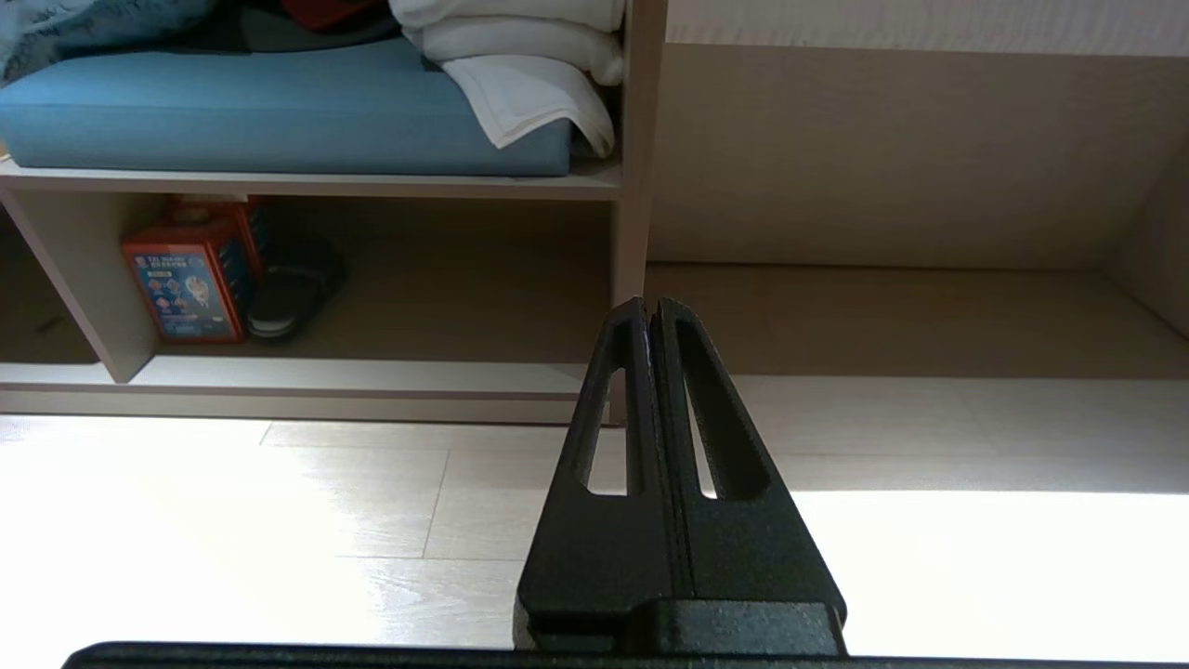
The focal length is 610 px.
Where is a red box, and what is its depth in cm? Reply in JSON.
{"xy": [188, 261], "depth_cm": 95.3}
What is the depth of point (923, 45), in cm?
63.7
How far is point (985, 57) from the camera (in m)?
1.128
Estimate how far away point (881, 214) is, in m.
1.320
